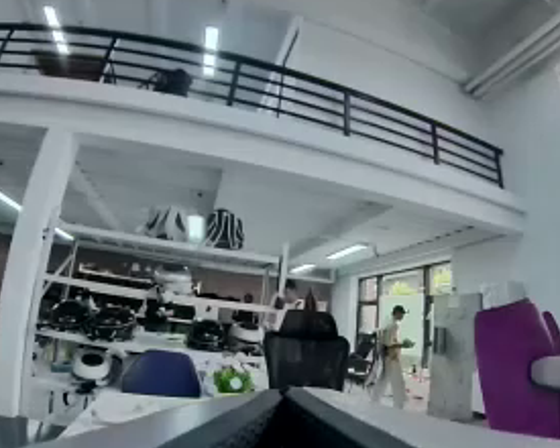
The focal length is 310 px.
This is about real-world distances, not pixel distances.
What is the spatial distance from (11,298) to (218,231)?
1710mm

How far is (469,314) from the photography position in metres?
3.537

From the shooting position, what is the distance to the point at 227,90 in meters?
3.062

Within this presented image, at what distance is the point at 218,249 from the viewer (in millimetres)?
2445

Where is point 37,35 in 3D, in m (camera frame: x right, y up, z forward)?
(-2.763, 2.177, 2.677)

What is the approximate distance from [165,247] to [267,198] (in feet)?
5.493

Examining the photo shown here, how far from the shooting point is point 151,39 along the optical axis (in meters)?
2.828

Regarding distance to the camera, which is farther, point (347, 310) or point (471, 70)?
point (347, 310)

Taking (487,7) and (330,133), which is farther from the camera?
(487,7)

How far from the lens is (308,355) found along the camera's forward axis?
5.420ft

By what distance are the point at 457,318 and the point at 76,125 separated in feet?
15.834

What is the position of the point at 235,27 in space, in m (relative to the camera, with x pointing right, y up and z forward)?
(-0.824, 3.629, 5.113)

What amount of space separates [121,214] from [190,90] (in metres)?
3.051

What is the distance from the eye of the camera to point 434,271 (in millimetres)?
4830

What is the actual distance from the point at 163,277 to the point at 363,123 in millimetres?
2572

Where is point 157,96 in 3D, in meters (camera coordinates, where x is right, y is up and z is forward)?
(-1.039, 1.090, 2.427)

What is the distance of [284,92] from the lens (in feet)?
10.345

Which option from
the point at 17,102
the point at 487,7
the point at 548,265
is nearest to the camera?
the point at 17,102

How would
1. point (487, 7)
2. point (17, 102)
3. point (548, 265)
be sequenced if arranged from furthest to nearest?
point (487, 7)
point (548, 265)
point (17, 102)

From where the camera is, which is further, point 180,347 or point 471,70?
point 471,70

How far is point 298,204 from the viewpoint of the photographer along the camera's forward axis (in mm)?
3917

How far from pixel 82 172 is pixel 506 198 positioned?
5.319 meters

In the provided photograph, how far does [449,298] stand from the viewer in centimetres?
395.2
